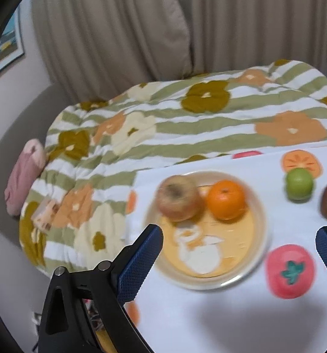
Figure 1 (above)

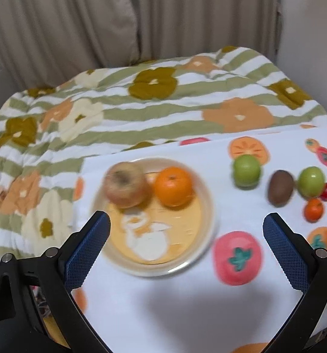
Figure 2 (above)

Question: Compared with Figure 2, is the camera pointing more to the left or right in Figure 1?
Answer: left

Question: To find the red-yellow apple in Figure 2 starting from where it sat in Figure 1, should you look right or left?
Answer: left

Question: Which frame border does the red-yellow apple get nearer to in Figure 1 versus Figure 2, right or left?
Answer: right

